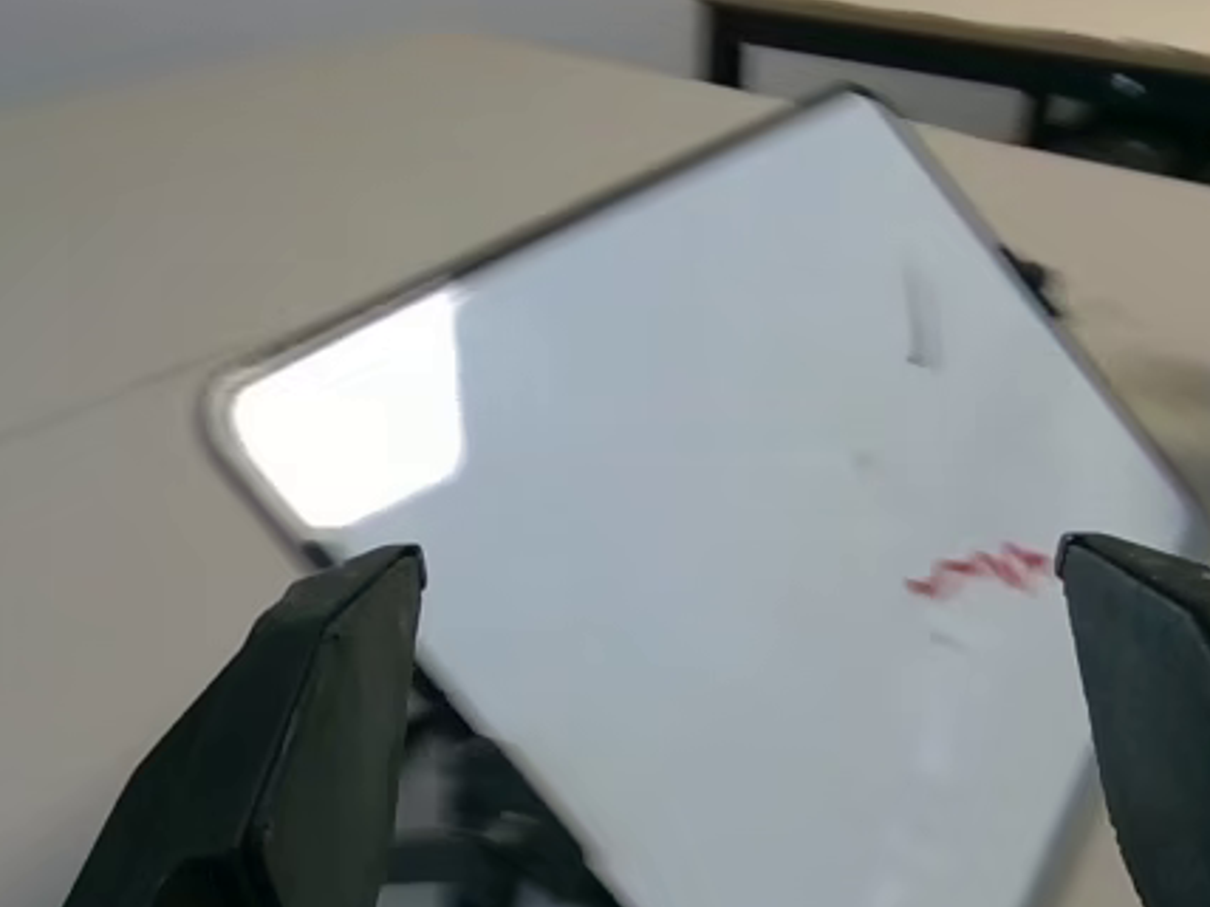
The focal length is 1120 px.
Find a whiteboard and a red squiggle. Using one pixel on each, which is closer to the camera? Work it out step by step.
Whiteboard: pixel (744, 447), depth ≈ 28.0 cm
Red squiggle: pixel (1019, 566), depth ≈ 32.5 cm
Compare the depths: 28.0 < 32.5
Answer: whiteboard
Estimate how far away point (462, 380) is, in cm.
23.8
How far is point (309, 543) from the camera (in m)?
0.20
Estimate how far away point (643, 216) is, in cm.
30.0
